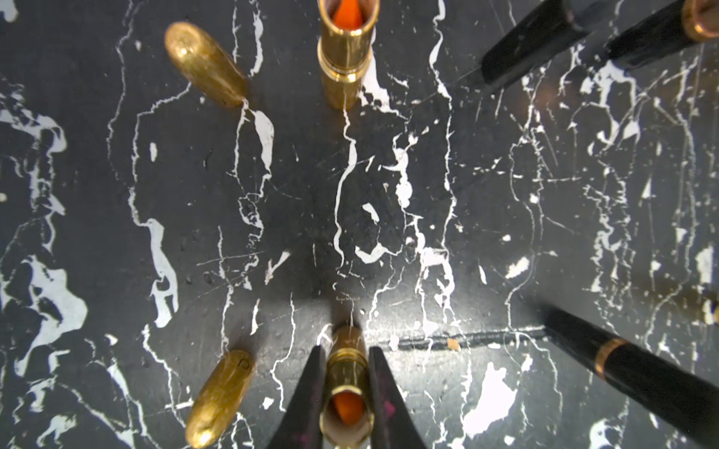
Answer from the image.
- viewer distance to the gold lipstick at (346, 385): 7.5 cm
- depth of point (230, 97): 11.3 cm
